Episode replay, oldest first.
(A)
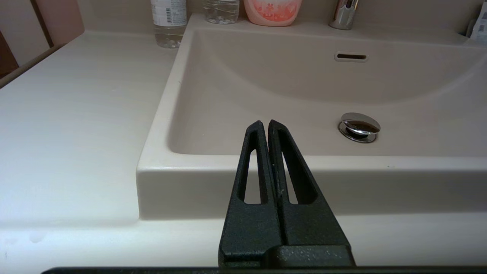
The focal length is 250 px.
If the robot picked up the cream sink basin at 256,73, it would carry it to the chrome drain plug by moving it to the right in the frame.
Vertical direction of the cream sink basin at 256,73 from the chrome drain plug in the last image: up
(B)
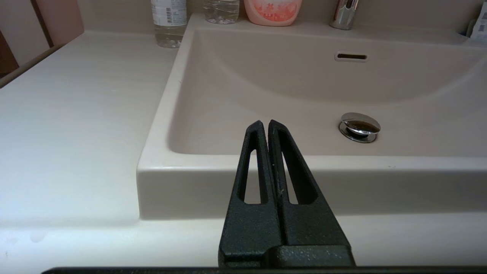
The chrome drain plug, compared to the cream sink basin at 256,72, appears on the right side in the image.
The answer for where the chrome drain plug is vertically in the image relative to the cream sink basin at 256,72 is down.
